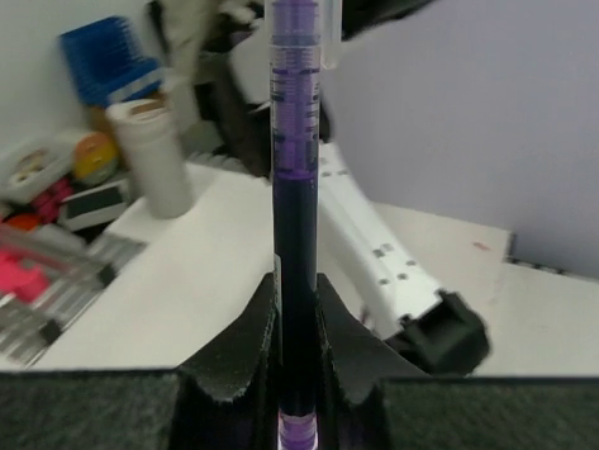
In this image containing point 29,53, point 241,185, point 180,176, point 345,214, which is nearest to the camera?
point 345,214

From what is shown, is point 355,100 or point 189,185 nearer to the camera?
point 355,100

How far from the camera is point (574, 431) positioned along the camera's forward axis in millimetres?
32

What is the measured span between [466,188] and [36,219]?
1.918 metres

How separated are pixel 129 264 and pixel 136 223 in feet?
0.314

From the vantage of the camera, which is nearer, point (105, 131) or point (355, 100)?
point (355, 100)

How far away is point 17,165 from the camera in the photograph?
6.982 feet

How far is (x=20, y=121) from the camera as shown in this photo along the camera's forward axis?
6.931 feet

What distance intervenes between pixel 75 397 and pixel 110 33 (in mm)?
2528

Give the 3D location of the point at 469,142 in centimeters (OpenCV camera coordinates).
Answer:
(22.1, -10.7, 64.4)

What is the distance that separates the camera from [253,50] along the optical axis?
443 millimetres

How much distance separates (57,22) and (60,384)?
2.497 m

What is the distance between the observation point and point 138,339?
64.7 cm

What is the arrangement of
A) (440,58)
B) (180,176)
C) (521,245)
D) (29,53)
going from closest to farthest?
(440,58) → (521,245) → (180,176) → (29,53)

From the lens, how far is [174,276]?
723 mm

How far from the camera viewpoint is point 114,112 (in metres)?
0.732

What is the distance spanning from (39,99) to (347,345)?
2.428m

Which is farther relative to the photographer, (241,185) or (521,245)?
(241,185)

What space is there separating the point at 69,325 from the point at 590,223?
705 millimetres

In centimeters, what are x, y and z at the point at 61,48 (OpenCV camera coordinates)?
(-105.4, -77.9, 217.4)

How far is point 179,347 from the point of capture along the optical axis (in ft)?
2.062

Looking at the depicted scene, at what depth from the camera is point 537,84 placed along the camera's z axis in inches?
21.96

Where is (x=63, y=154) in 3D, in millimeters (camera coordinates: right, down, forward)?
(-1025, -309, 2157)
